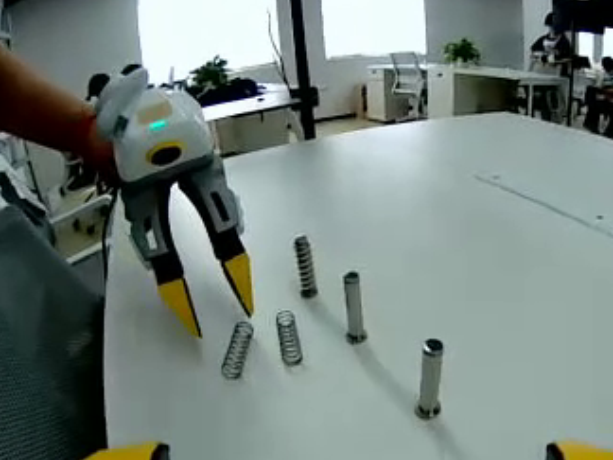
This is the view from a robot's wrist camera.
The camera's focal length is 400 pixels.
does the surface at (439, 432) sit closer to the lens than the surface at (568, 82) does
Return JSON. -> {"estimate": true}
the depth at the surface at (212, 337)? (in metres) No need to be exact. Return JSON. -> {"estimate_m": 0.33}
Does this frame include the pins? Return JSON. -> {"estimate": true}
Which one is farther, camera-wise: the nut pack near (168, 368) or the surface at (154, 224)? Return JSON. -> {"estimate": null}
